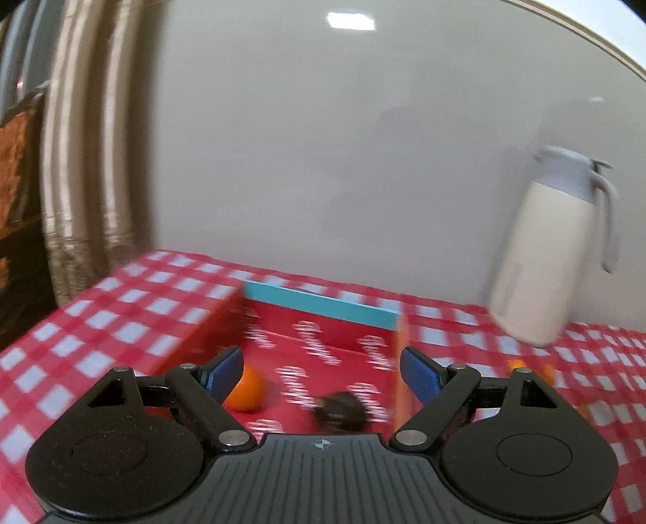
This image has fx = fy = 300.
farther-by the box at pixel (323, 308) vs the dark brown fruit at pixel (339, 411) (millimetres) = 105
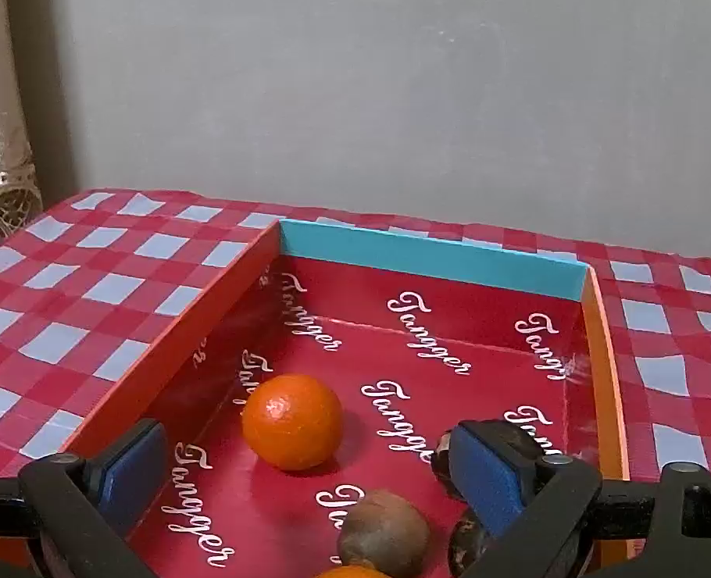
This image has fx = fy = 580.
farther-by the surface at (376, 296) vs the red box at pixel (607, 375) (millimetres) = 108
